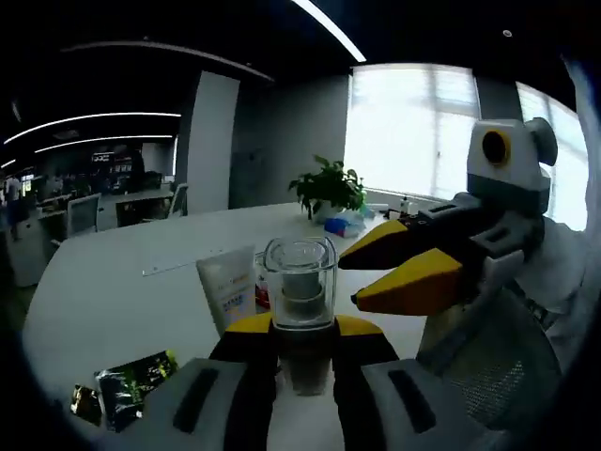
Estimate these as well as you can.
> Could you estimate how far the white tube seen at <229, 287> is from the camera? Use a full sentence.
Along the camera's viewing axis, the white tube seen at <229, 287> is 158 mm out.
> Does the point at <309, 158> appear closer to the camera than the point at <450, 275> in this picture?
Nope.
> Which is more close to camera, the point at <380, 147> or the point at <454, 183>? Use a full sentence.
Of the point at <380, 147> and the point at <454, 183>, nearest the camera position is the point at <454, 183>.
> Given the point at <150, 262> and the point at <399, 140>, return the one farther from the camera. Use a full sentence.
Depth comparison of the point at <150, 262> and the point at <399, 140>: the farther is the point at <399, 140>.
